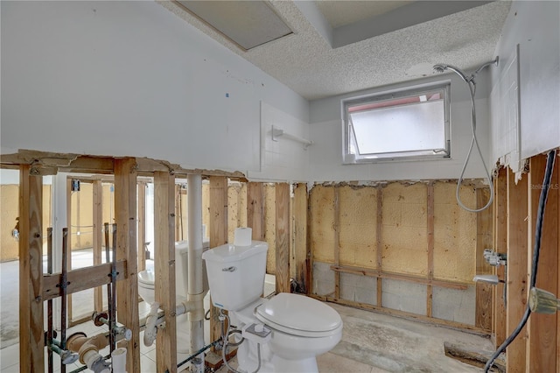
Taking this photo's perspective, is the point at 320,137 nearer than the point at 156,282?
No

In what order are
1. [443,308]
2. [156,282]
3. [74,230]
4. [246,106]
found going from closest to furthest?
[156,282] < [246,106] < [443,308] < [74,230]

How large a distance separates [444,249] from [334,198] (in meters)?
1.13

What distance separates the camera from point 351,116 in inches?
110

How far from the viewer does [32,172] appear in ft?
3.31

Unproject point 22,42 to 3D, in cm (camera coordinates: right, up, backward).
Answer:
(-95, 53, -95)

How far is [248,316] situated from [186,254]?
79 cm

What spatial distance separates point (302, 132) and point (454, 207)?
1638 millimetres

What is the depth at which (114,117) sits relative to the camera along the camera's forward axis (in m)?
1.21

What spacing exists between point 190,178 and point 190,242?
0.44 metres

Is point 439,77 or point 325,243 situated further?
point 325,243

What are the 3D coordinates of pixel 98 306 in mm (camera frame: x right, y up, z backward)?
(-1785, -1183, -2533)

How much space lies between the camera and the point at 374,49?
183 centimetres

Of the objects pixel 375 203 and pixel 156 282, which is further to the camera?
pixel 375 203

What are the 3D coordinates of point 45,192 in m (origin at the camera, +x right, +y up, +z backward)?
(-3.57, -0.09, -3.93)

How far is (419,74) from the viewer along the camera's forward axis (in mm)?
2234

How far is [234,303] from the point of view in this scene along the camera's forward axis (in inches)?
65.7

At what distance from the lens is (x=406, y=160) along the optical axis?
2.50 m

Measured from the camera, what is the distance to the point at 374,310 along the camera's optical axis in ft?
8.66

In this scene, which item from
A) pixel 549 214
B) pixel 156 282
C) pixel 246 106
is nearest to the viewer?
pixel 549 214

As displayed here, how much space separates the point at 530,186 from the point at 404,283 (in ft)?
6.03

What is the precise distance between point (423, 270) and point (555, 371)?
156cm

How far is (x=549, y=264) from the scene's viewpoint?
990mm
